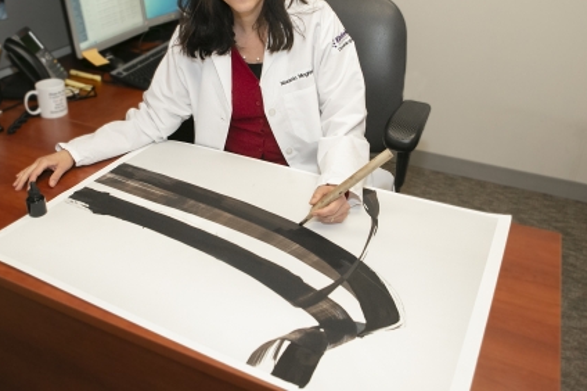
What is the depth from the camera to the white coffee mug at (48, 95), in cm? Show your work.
Opposite edges: (24, 98), (67, 98)
Actual size across the view ≈ 11.0 cm
Apparent size = 67 - 24 = 43 px
Focal length ≈ 580 px
Distance from the camera = focal length × actual size / apparent size = 580 × 11.0 / 43 = 148.4 cm
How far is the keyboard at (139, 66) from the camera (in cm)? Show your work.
Opposite edges: (110, 75), (168, 45)
Actual size across the view ≈ 19.6 cm
Apparent size = √((168 - 110)² + (75 - 45)²) = 65 px
Distance from the camera = focal length × actual size / apparent size = 580 × 19.6 / 65 = 174.9 cm
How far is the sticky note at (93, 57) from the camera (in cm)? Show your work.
Opposite edges: (85, 50), (105, 64)
Actual size across the view ≈ 7.6 cm
Apparent size = √((105 - 85)² + (64 - 50)²) = 24 px
Distance from the camera = focal length × actual size / apparent size = 580 × 7.6 / 24 = 183.7 cm
